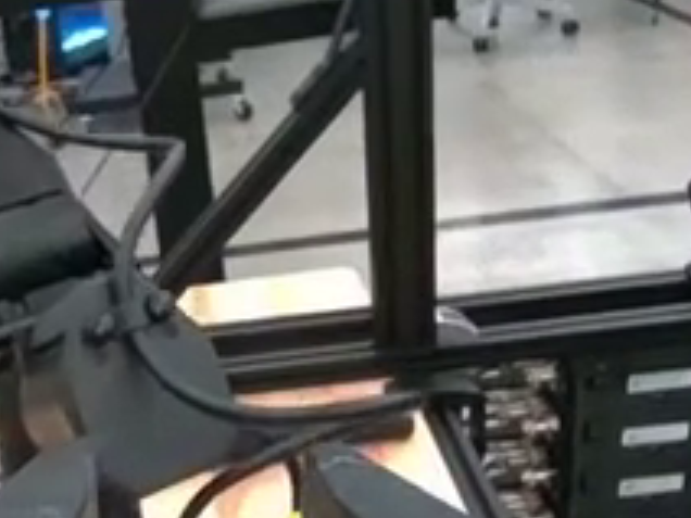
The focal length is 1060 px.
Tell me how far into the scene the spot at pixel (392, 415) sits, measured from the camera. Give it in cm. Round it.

Roughly 69 cm.

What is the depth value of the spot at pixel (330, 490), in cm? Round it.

Depth: 10 cm.

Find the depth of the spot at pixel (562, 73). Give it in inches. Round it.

It's 172 in away.

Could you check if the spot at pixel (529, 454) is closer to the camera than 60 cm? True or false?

false

